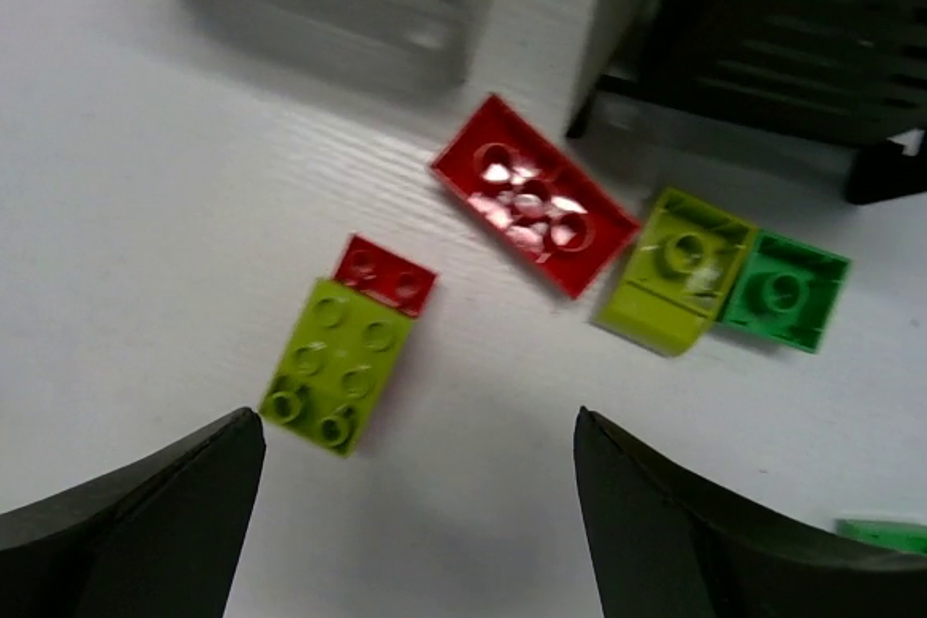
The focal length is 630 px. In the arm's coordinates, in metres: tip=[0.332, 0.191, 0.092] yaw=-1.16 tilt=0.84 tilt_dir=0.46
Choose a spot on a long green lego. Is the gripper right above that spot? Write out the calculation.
Long green lego: pixel (344, 346)
Going straight down, the gripper lands at: (439, 391)
Offset right in the image ≈ -0.026 m
Offset up in the image ≈ 0.018 m
Image right, in the arm's axes = (cos(yaw), sin(yaw)) = (cos(-1.16), sin(-1.16)) = (0.399, -0.917)
Image up, in the arm's axes = (-sin(yaw), cos(yaw)) = (0.917, 0.399)
Move = offset right · image right + offset up · image up = -0.026 · (0.399, -0.917) + 0.018 · (0.917, 0.399) = (0.006, 0.031) m
Target = tip + move = (0.332, 0.191) + (0.006, 0.031) = (0.338, 0.222) m
Length of the move = √(0.006² + 0.031²) = 0.032 m
Lined up (within 0.02 m)? 0.032 ≥ 0.02, so no
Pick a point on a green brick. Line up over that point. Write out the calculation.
Green brick: pixel (787, 287)
Going straight down, the gripper lands at: (439, 391)
Offset right in the image ≈ 0.114 m
Offset up in the image ≈ 0.038 m
Image right, in the arm's axes = (cos(yaw), sin(yaw)) = (cos(-1.16), sin(-1.16)) = (0.399, -0.917)
Image up, in the arm's axes = (-sin(yaw), cos(yaw)) = (0.917, 0.399)
Move = offset right · image right + offset up · image up = 0.114 · (0.399, -0.917) + 0.038 · (0.917, 0.399) = (0.080, -0.089) m
Target = tip + move = (0.332, 0.191) + (0.080, -0.089) = (0.412, 0.102) m
Length of the move = √(0.080² + (-0.089)²) = 0.120 m
Lined up already (within 0.02 m)? 0.120 ≥ 0.02, so no
